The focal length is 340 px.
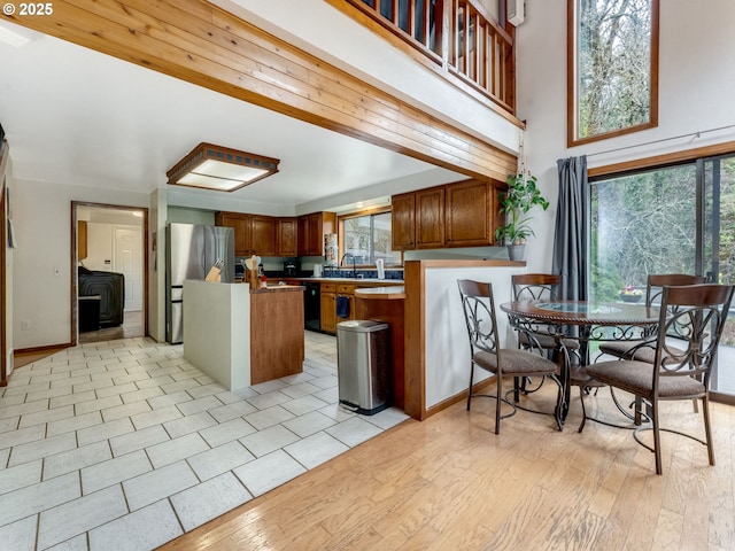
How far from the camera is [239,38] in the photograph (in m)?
1.65

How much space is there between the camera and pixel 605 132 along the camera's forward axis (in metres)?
3.27

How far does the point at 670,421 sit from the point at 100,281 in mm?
8182

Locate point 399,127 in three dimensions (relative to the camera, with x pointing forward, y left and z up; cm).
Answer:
(247, -23, 106)

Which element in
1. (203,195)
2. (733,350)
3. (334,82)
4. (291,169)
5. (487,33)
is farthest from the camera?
(203,195)

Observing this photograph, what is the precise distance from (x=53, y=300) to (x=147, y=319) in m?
1.23

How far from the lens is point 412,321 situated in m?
2.48

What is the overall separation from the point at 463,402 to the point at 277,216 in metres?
5.09

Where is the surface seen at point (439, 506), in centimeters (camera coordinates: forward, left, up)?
(159, -33, -107)

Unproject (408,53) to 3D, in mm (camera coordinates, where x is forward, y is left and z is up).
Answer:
(2330, -277, 1509)

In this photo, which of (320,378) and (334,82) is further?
(320,378)

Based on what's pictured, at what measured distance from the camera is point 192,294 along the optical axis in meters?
3.84

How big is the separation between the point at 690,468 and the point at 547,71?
3.63 metres

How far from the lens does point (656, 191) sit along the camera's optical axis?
3.08 metres

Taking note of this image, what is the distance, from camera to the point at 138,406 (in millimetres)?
2738

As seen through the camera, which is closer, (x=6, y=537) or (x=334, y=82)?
(x=6, y=537)

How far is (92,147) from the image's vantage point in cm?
343

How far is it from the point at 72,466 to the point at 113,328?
17.8ft

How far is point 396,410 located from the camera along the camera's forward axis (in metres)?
2.63

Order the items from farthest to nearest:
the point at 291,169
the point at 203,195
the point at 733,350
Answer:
the point at 203,195 → the point at 291,169 → the point at 733,350

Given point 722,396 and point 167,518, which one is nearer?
point 167,518

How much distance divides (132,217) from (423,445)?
834cm

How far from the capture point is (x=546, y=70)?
3.61 m
